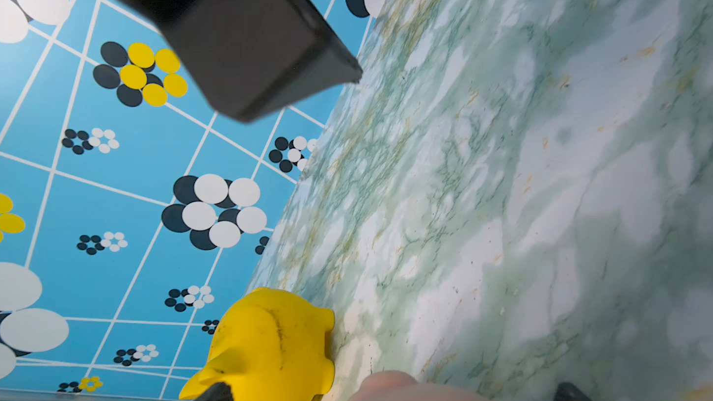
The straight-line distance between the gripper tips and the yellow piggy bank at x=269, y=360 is 19 cm.
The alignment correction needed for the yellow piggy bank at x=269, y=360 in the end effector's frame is 9 cm to the left and 12 cm down.
